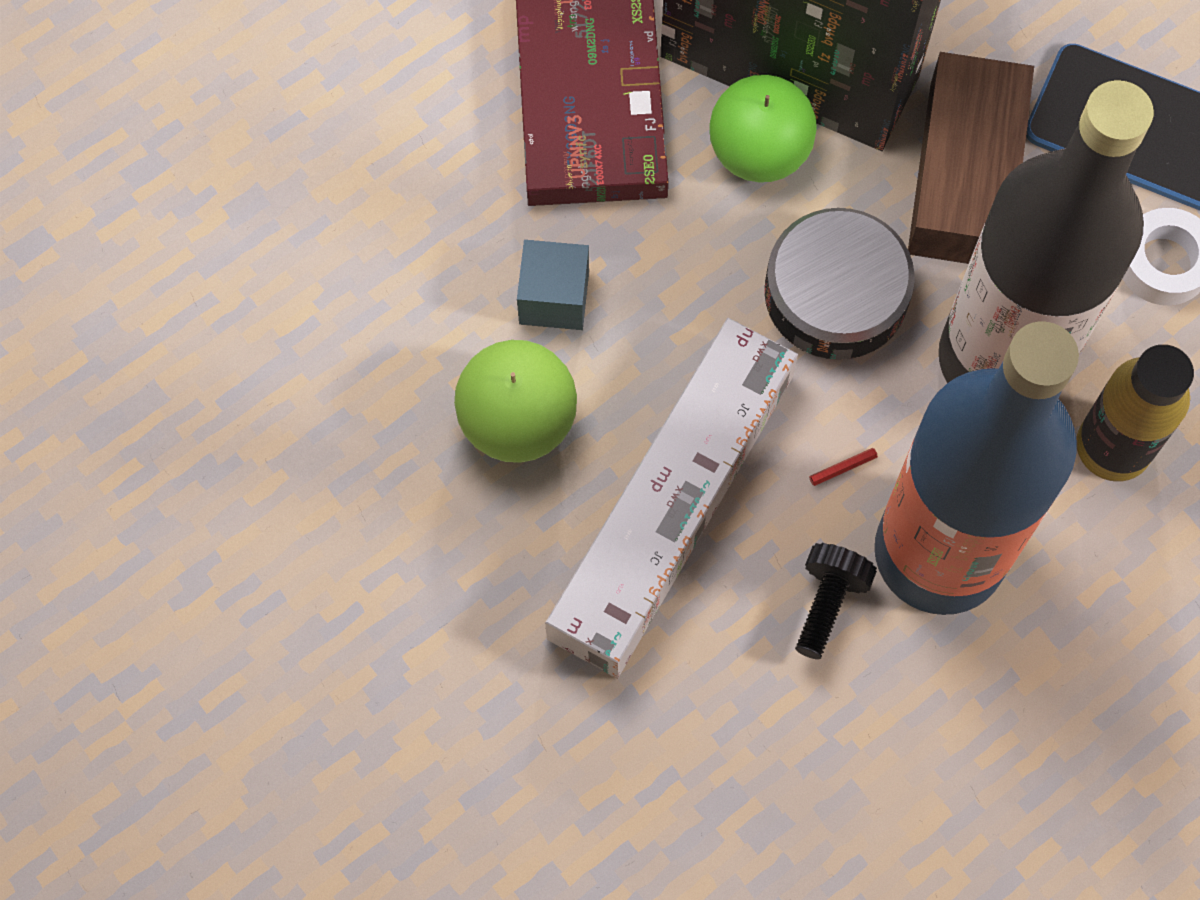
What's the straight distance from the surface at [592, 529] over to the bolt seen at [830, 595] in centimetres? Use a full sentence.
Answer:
A string stretched from the surface at [592, 529] to the bolt seen at [830, 595] would measure 14.2 cm.
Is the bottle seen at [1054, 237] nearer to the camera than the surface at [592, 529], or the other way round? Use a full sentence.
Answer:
The surface at [592, 529] and the bottle seen at [1054, 237] differ in depth, and the closer of them is the bottle seen at [1054, 237].
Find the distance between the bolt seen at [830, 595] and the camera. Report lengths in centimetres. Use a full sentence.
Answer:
The distance between the lens and the bolt seen at [830, 595] is 118.1 cm.
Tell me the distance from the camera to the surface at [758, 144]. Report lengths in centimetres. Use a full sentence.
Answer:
The distance between the lens and the surface at [758, 144] is 124.4 cm.
